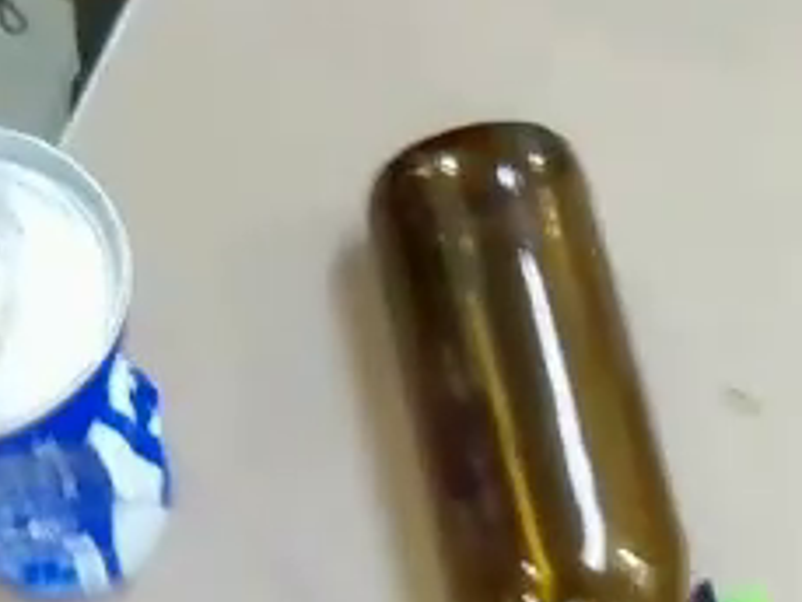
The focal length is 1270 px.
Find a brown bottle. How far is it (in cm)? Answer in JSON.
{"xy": [562, 540], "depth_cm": 25.3}
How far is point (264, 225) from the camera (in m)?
0.326
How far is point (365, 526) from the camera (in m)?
0.298
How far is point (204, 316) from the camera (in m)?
0.316
